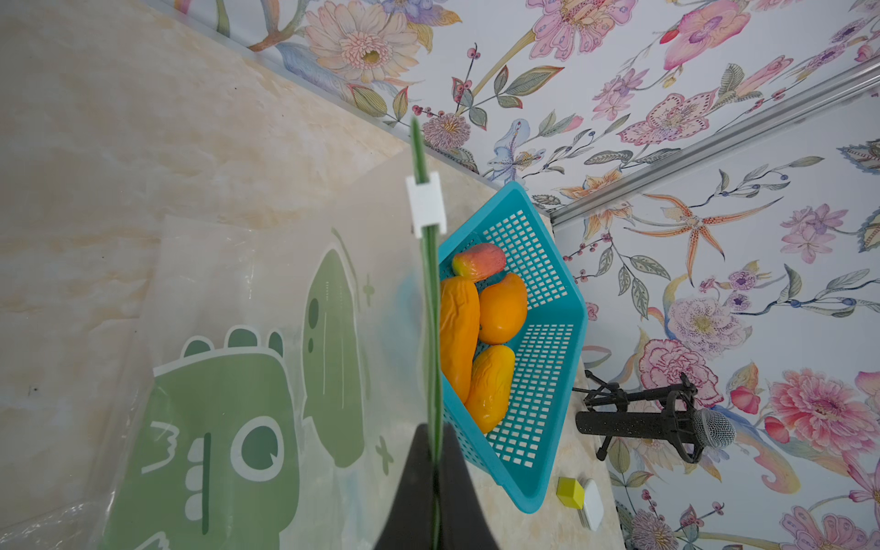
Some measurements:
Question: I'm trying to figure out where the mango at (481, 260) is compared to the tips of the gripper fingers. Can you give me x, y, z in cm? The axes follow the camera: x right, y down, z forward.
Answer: (6.9, -6.1, 37.4)

